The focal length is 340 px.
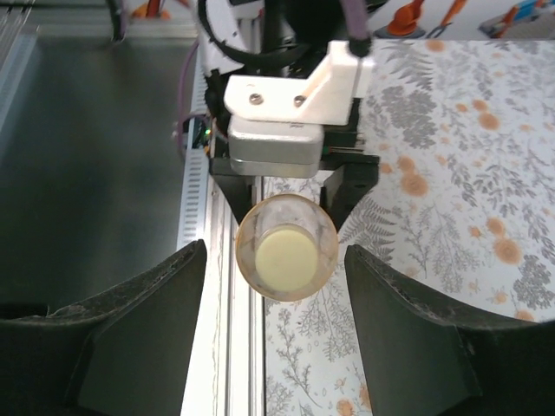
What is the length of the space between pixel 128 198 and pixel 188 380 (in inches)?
11.59

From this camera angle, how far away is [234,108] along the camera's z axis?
15.2 centimetres

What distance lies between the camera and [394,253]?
523 mm

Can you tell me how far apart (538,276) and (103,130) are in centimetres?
75.7

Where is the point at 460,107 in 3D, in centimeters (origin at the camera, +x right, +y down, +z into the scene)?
(35.2, -19.2, 65.8)

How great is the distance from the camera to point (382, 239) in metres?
0.53

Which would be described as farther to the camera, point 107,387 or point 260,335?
point 260,335

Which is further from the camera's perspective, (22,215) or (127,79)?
(127,79)

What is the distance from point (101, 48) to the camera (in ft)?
2.31

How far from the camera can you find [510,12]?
30.15 inches

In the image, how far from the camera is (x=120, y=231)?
52.6cm

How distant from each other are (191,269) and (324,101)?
0.09 m

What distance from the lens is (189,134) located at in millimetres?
612

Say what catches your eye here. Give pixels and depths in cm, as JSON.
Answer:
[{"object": "ribbed metal rail", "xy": [217, 347], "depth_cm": 45.7}]

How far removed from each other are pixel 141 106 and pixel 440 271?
1.944 ft

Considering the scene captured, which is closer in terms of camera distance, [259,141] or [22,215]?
[259,141]

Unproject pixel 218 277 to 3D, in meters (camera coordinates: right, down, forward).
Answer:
(-0.089, 0.104, 0.500)

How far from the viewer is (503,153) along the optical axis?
0.61 metres
